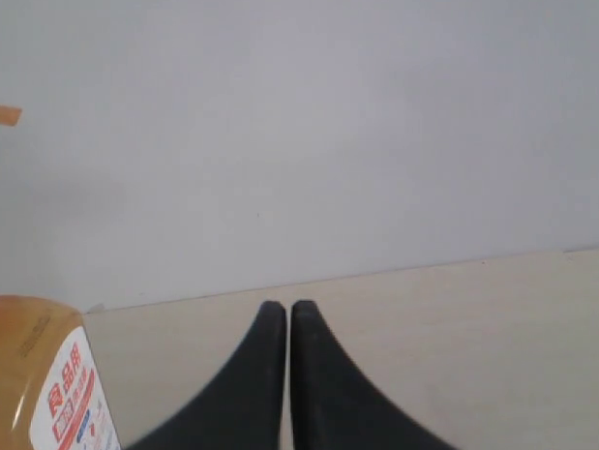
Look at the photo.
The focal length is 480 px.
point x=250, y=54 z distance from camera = 47.4 cm
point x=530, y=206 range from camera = 57.4 cm
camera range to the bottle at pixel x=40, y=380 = 17.2 cm
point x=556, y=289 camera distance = 53.0 cm
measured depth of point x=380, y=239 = 58.0 cm
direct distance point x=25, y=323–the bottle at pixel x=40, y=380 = 2.4 cm
